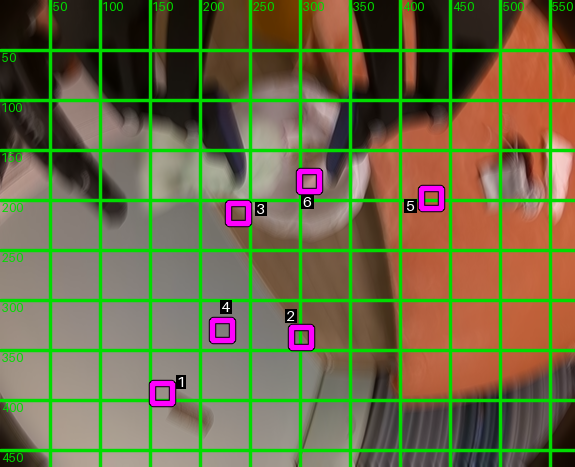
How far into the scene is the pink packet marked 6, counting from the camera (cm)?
42.4
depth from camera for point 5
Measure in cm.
30.3
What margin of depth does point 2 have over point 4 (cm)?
58.8
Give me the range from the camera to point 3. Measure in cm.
113.6
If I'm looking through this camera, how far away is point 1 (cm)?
61.1
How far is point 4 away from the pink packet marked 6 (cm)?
87.5
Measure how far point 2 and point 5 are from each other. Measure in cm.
153.1
